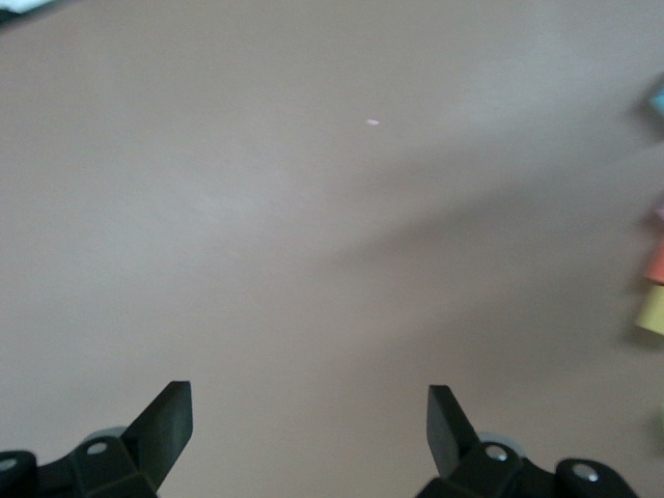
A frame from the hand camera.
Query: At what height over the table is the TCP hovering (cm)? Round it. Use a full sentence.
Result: The tool tip's height over the table is 35 centimeters.
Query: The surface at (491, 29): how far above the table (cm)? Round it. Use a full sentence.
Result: Relative to the table, the height of the surface at (491, 29) is 0 centimeters.
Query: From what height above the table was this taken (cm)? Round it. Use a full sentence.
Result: The camera is 51 centimeters above the table.
